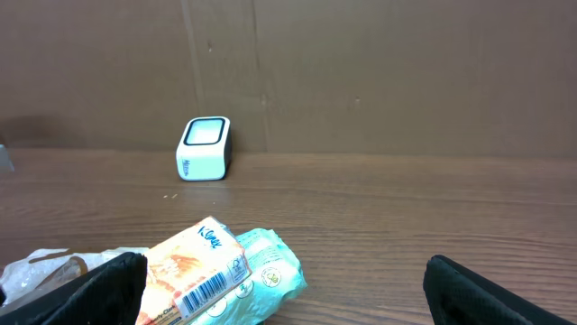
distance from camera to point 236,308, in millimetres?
178 millimetres
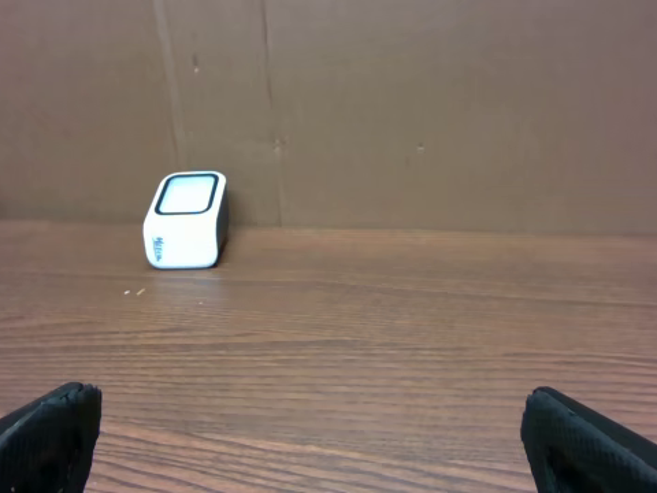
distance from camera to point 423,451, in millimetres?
301 millimetres
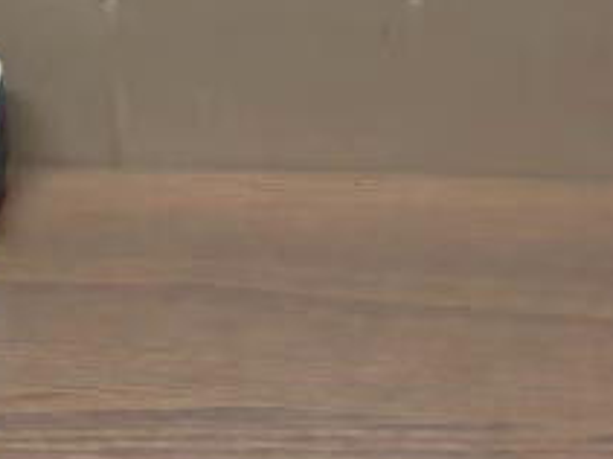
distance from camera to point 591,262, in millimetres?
533 millimetres
